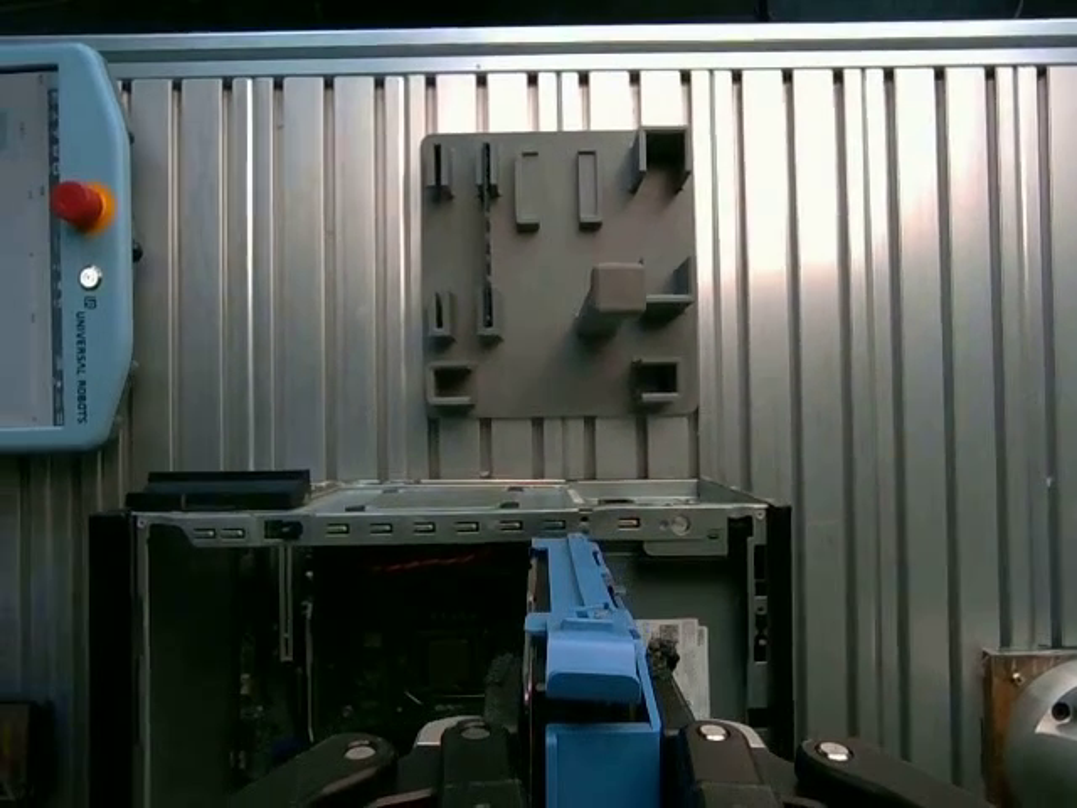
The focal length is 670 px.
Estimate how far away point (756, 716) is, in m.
0.34
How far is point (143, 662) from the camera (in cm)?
33.9
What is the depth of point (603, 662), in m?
0.12
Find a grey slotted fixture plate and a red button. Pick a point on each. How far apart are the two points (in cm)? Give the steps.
Grey slotted fixture plate: at (581, 234), depth ≈ 50.2 cm
Red button: at (76, 201), depth ≈ 45.1 cm
Offset across the image ≈ 34.9 cm
Depth offset = 50.2 - 45.1 = 5.1 cm
Straight-line distance = √(offset across the image² + depth offset²) = √(34.9² + 5.1²) = 35.3 cm
